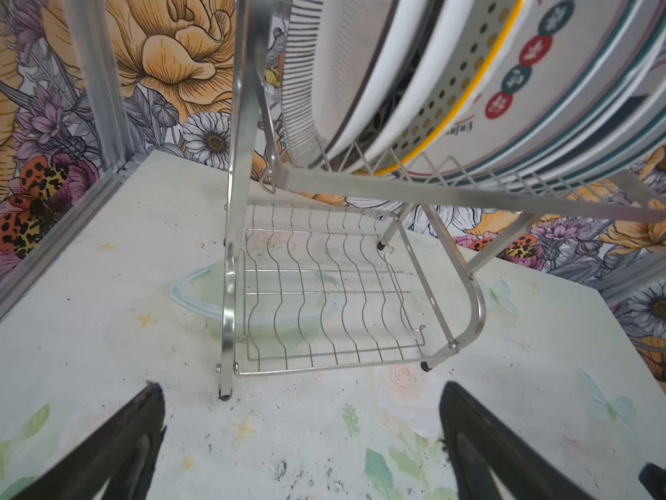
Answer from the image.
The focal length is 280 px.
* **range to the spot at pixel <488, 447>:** 3 inches
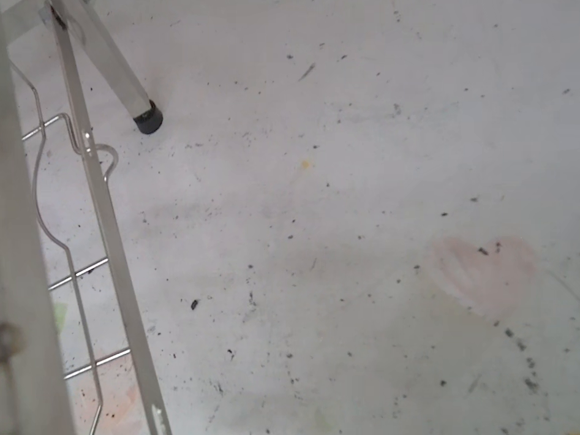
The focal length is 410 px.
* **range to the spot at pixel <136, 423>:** 7 inches
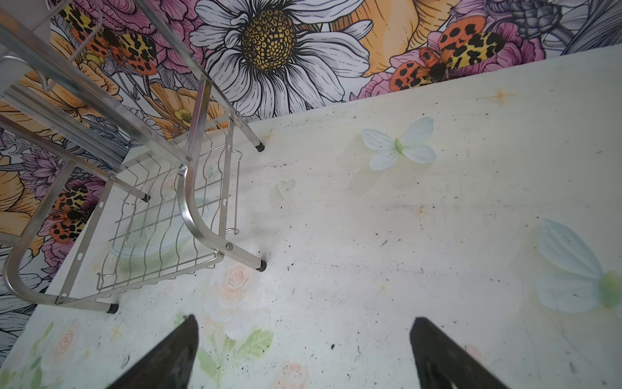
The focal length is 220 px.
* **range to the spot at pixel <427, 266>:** 10 inches
